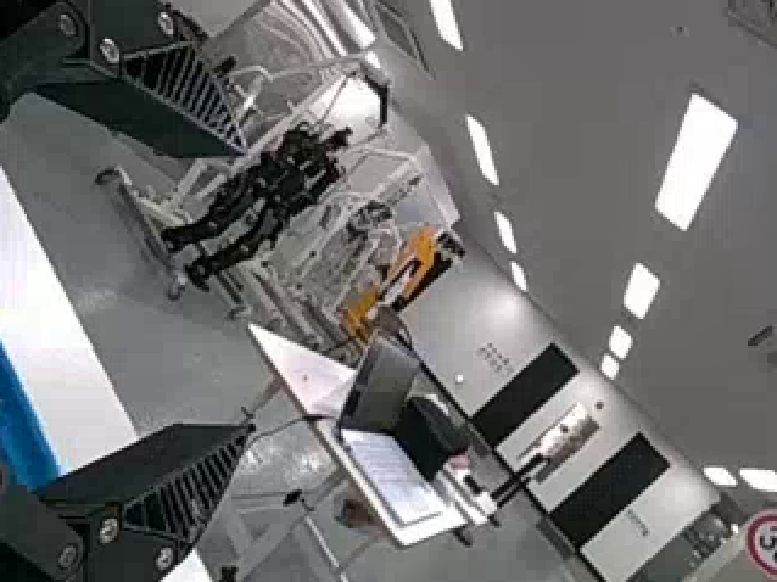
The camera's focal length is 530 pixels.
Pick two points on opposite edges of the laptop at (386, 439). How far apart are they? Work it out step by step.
True size ≈ 37.8 cm
Endpoints: (369, 346), (402, 525)
Size in the image = √((402 − 369)² + (525 − 346)²) = 182 px
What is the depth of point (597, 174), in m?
4.12
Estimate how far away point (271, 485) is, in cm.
232.2
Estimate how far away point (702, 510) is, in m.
8.23
